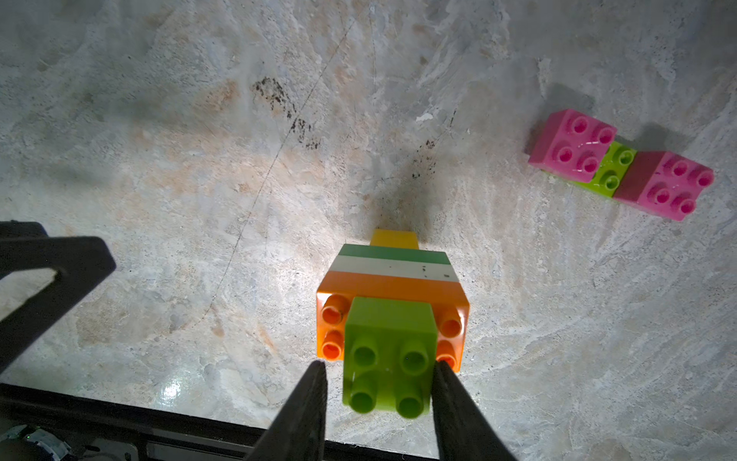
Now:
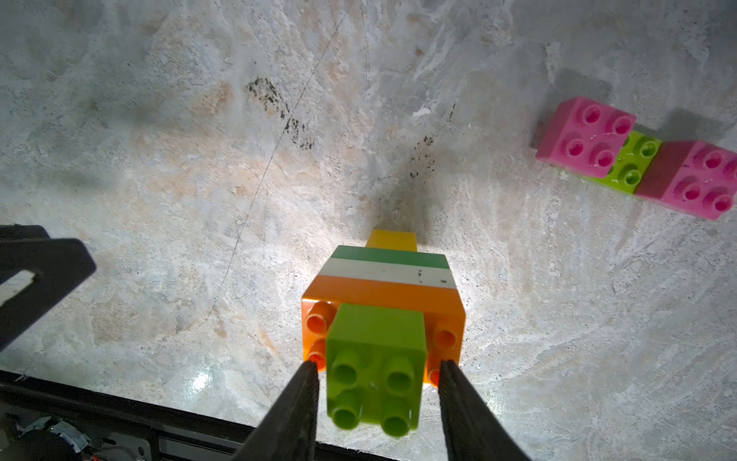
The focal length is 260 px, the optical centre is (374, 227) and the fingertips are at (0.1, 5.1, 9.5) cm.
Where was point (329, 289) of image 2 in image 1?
[342, 283]
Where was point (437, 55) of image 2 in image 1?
[440, 65]
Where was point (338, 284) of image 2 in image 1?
[350, 279]
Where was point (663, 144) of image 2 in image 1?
[638, 153]
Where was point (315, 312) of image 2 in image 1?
[330, 305]
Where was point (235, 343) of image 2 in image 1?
[232, 341]
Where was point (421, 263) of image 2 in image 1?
[424, 260]
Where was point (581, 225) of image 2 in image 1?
[567, 225]
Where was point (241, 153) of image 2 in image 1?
[246, 151]
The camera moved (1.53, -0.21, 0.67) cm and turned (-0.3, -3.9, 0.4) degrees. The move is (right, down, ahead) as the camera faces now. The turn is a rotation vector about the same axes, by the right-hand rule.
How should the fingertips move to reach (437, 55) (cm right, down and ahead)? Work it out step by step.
Same point in image 1: (440, 65)
Lens distortion: small
Without the rotation = (440, 65) rotated by (0.3, 3.9, -0.4) degrees = (458, 59)
Shift in x = 458 - 437 = 21 px
Pixels from centre = 458 - 374 = 84 px
Depth = (focal length * move right - pixels from centre * move ahead) / shift = (260 * 1.53 - 84 * 0.67) / 21 = (397.8 - 56.28) / 21 = 341.52 / 21 = 16.3 cm
Right of the camera ≈ 3.9 cm
Down from the camera ≈ -10.0 cm
From the fingertips = (right, down, depth) - fingertips = (3.9, -10.0, 16.3) - (0.1, 5.1, 9.5) = (3.8, -15.1, 6.8) cm
Between the fingers? no
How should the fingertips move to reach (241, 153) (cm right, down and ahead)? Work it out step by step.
Same point in image 1: (246, 151)
Lens distortion: small
Without the rotation = (246, 151) rotated by (0.3, 3.9, -0.4) degrees = (267, 153)
Shift in x = 267 - 241 = 26 px
Pixels from centre = 267 - 374 = -107 px
Depth = (focal length * move right - pixels from centre * move ahead) / shift = (260 * 1.53 - (-107) * 0.67) / 26 = (397.8 - (-71.69)) / 26 = 469.49 / 26 = 18.1 cm
Right of the camera ≈ -9.3 cm
Down from the camera ≈ -4.8 cm
From the fingertips = (right, down, depth) - fingertips = (-9.3, -4.8, 18.1) - (0.1, 5.1, 9.5) = (-9.4, -9.9, 8.6) cm
Between the fingers? no
